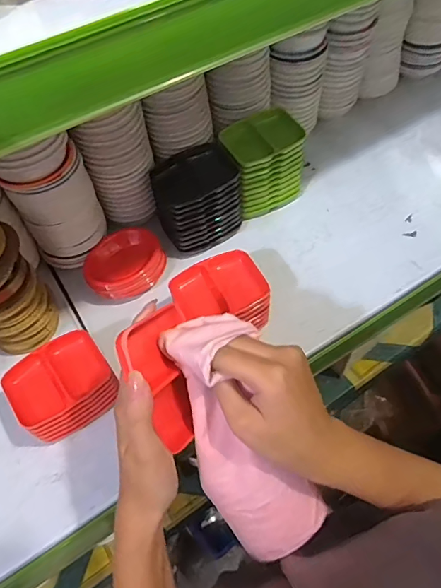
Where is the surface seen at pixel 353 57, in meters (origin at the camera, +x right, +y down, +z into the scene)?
(0.191, -0.338, 0.634)

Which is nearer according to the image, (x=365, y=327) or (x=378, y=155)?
(x=365, y=327)

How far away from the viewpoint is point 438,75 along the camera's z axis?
76.9 centimetres

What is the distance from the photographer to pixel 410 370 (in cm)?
91.5

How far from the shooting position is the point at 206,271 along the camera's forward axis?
493 millimetres

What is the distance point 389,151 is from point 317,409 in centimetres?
52.7

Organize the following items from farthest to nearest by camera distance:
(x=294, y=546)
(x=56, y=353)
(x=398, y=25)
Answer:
(x=398, y=25)
(x=56, y=353)
(x=294, y=546)

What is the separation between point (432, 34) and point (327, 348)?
1.783 feet

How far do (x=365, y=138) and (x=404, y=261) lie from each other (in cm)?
25.1

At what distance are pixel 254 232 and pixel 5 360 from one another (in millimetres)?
353

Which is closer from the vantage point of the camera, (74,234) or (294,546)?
(294,546)

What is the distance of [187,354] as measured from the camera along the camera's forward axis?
0.315 m

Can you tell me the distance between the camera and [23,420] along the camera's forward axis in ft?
1.393

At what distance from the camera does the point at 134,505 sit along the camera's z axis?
12.02 inches

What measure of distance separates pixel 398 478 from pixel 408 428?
0.676 m

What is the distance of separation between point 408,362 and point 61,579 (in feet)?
2.369

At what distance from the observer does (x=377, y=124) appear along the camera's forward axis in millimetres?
723

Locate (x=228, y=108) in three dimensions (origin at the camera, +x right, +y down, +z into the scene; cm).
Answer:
(1.1, -24.4, 58.2)

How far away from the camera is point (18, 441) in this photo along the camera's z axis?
478 millimetres

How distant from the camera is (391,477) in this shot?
0.348 meters

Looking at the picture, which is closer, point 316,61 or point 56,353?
point 56,353

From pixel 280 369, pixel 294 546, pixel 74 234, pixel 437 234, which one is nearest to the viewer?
pixel 280 369

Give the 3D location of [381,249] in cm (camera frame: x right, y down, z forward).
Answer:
(21.4, -5.9, 58.6)
